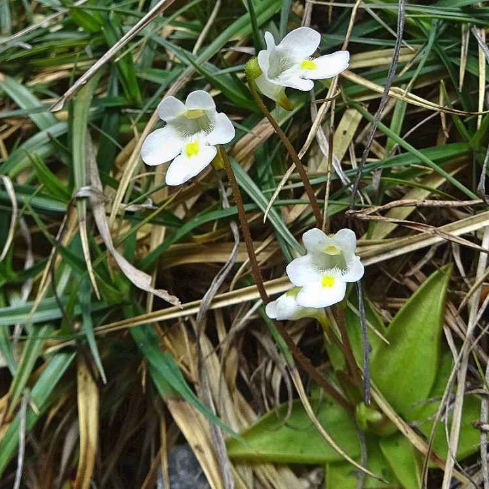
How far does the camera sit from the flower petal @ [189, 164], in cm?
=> Maybe 8.8cm.
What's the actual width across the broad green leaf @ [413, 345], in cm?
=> Looks like 0.9cm.
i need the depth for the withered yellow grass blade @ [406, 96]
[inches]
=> 4.2in or so.
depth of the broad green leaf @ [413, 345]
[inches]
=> Its depth is about 4.2in.
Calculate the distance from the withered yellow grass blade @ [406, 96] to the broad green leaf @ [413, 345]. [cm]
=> It comes to 4.1cm.
